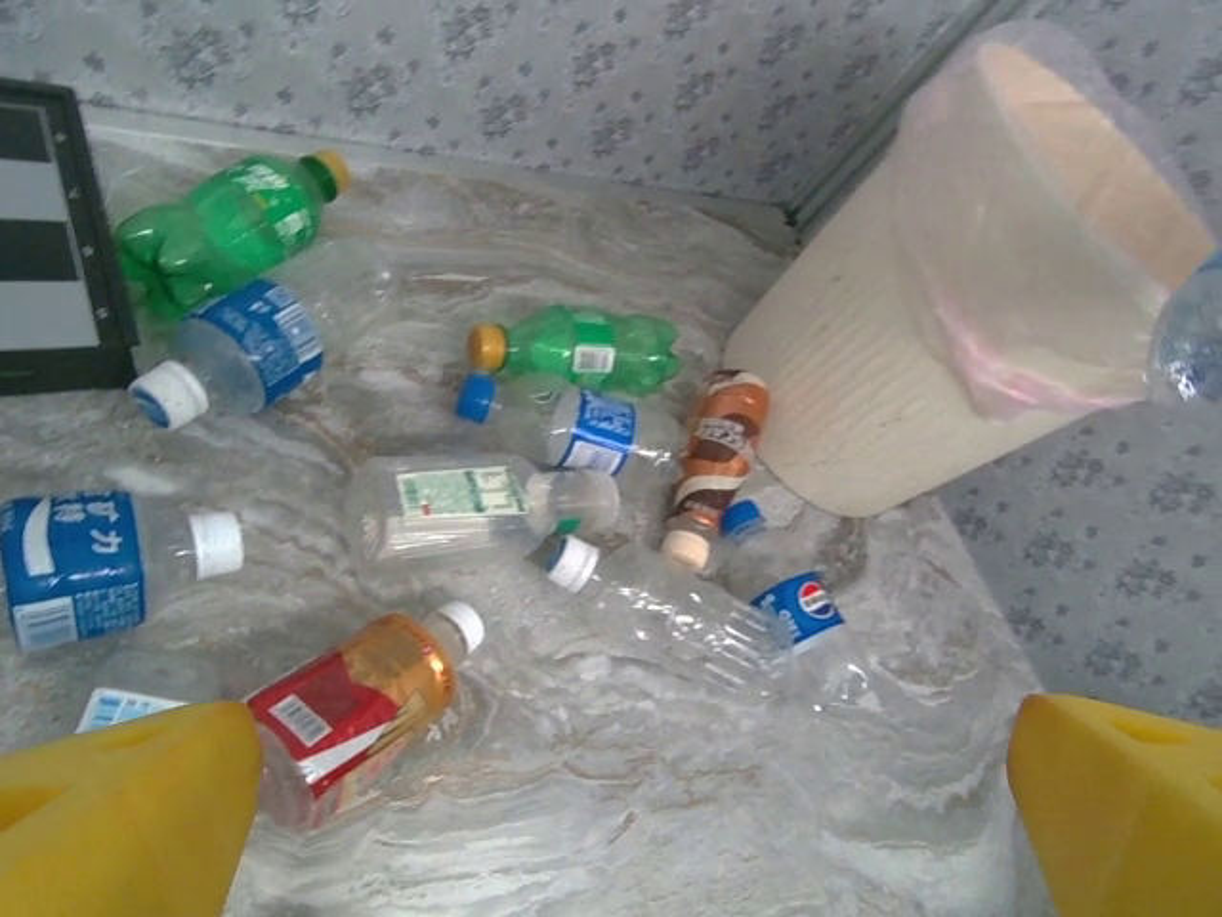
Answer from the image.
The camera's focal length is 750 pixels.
Before I pick it up, is the green bottle at (596, 348) wider than 31 mm? -> Yes
Which of the green bottle at (596, 348) and the blue label at (69, 549) is the camera farther from? -> green bottle
